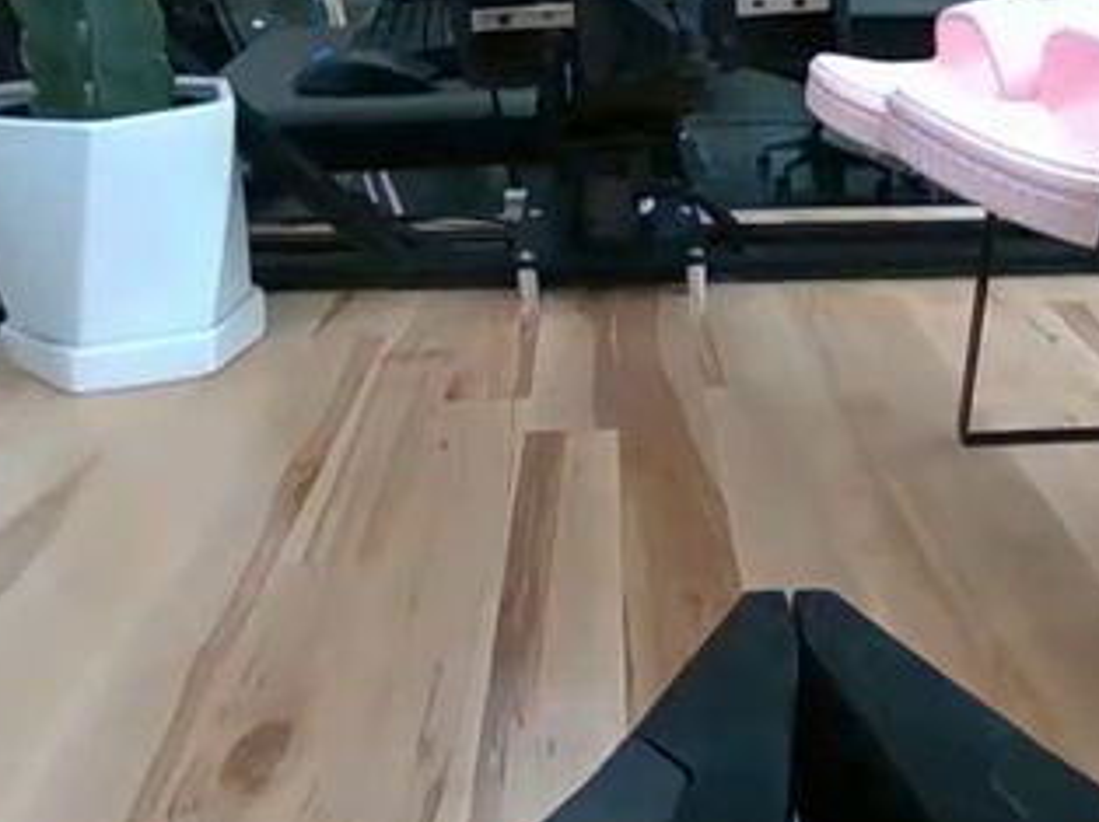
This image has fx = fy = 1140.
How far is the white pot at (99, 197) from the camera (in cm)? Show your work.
Physical span ≈ 13.4 cm
Edge pixels: (88, 123), (128, 386)
Span in the image = √((128 − 88)² + (386 − 123)²) = 266 px
Distance = focal length × physical span ÷ span in the image = 1140 × 13.4 ÷ 266 = 57.4 cm
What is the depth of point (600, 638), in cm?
38.9
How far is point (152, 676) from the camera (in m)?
0.368
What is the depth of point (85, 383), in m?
0.576
